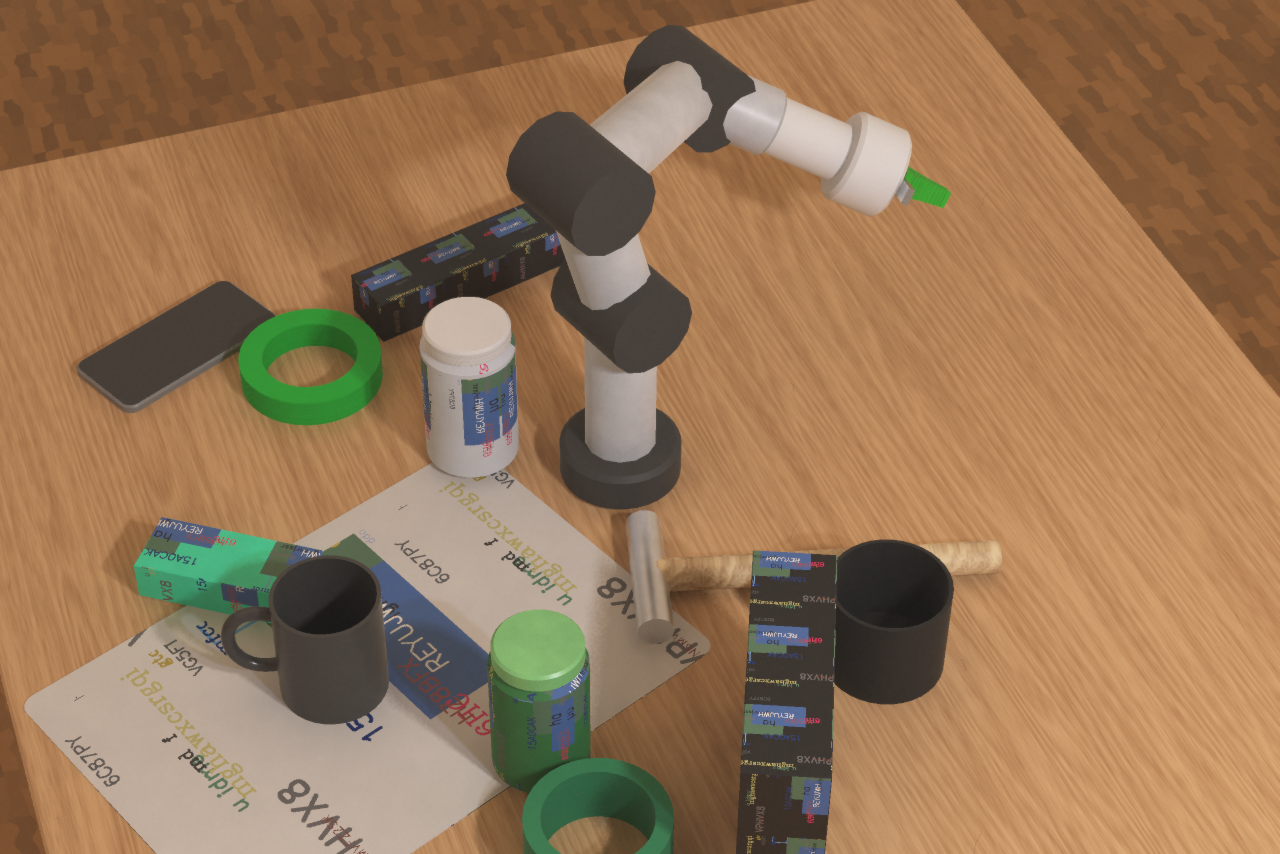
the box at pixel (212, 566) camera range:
1.86 meters
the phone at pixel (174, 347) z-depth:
2.07 meters
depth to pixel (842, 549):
1.89 meters
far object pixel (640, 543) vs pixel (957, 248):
pixel (957, 248)
